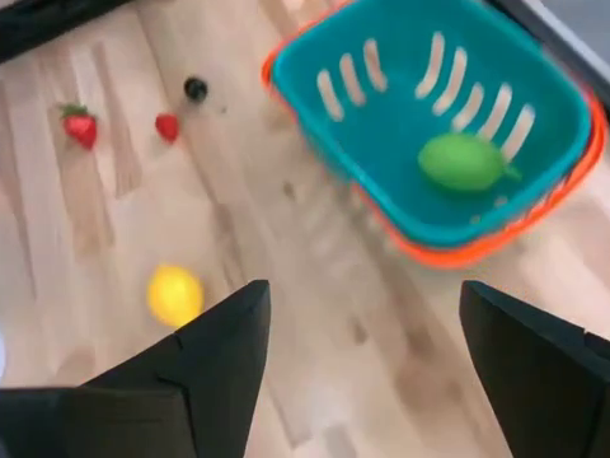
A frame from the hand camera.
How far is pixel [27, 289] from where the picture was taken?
About 41.5 cm.
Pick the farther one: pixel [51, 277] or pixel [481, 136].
Pixel [51, 277].
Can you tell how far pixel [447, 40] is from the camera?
About 34.2 cm.
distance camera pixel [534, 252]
About 32.0 cm.
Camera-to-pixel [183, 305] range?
About 33.7 cm.
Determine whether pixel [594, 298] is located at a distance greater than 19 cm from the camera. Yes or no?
Yes.
